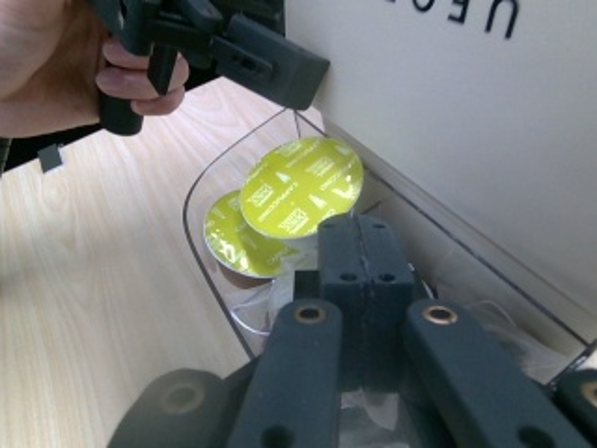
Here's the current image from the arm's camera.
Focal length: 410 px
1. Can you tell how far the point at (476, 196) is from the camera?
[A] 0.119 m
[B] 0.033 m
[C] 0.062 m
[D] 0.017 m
[A]
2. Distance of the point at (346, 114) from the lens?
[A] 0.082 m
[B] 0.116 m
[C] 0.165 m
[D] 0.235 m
[C]
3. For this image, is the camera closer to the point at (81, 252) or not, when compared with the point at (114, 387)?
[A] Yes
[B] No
[B]
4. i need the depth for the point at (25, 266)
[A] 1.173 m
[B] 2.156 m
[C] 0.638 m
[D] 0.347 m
[D]
